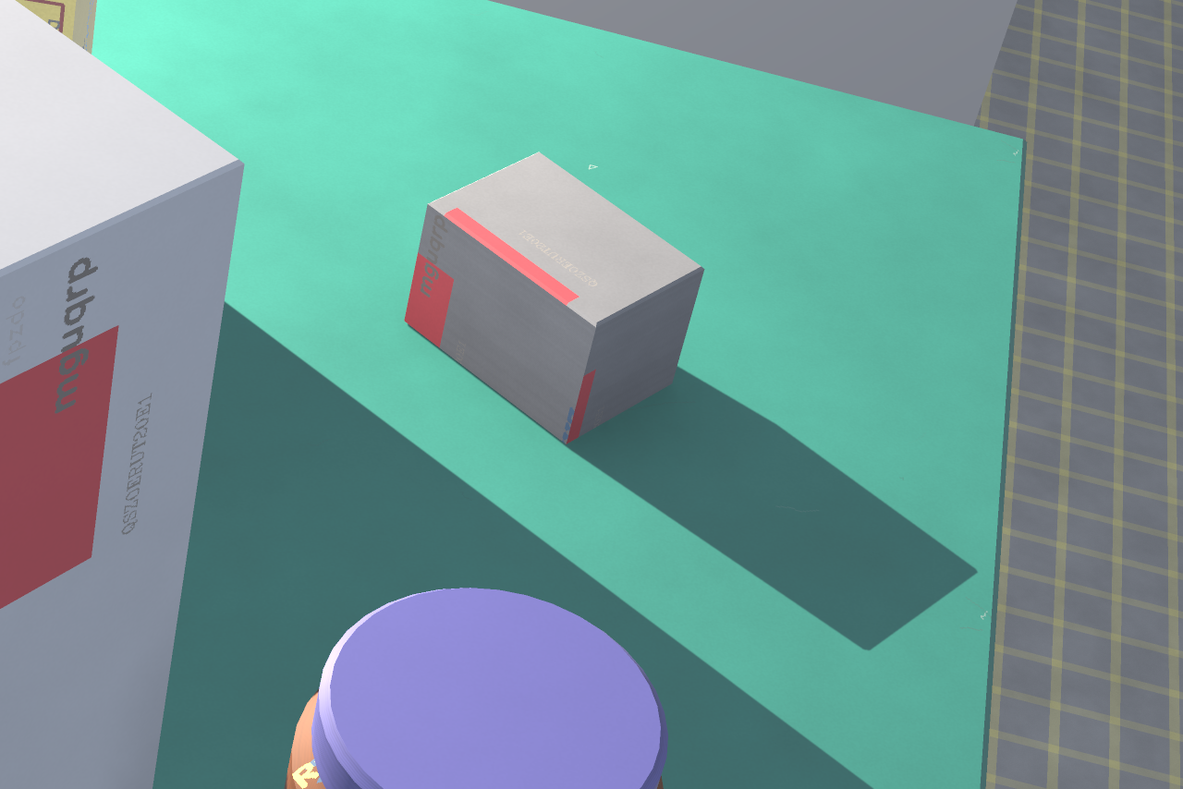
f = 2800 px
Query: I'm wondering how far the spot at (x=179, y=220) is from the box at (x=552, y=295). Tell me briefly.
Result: About 0.287 m.
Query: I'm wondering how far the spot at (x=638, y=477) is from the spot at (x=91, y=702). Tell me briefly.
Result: About 0.257 m.
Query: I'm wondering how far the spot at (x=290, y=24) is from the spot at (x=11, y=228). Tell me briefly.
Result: About 0.466 m.
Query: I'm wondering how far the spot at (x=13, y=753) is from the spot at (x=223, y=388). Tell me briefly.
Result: About 0.245 m.
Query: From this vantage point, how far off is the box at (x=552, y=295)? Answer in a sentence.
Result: The depth is 0.760 m.
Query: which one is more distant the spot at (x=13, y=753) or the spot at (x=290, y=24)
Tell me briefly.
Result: The spot at (x=290, y=24), by depth.
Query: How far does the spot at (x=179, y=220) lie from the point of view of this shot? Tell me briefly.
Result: Somewhere near 0.480 m.
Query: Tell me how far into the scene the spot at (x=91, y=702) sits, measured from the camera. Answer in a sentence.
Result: I'd estimate 0.548 m.
